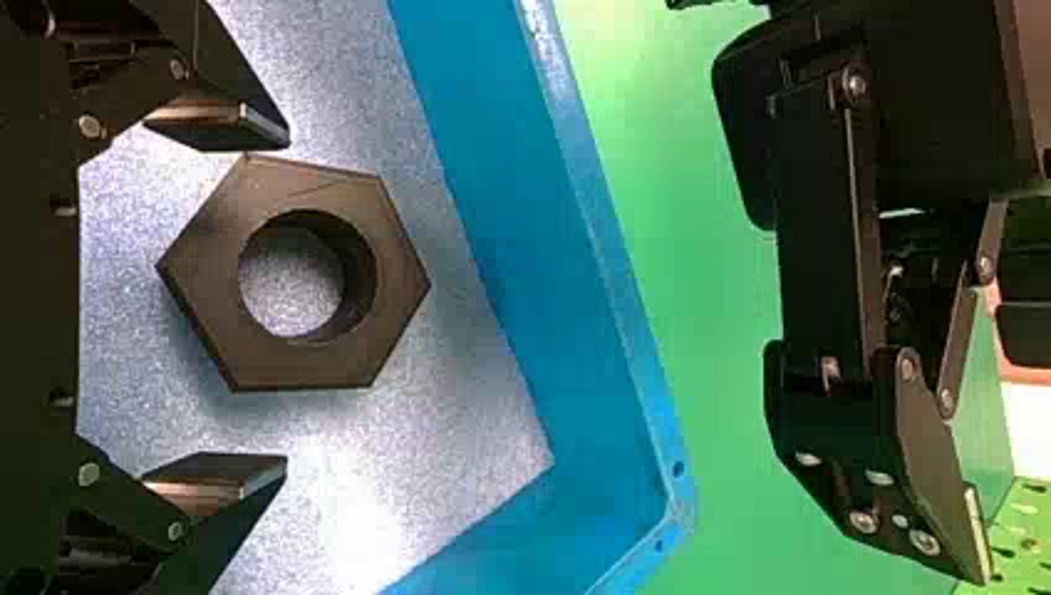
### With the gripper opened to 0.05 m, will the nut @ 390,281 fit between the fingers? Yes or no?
No

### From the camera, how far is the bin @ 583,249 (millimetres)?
Roughly 235 mm from the viewpoint.

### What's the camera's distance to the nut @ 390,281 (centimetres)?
The camera is 22.0 cm from the nut @ 390,281.

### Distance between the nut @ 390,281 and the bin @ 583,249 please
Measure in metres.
The distance is about 0.083 m.

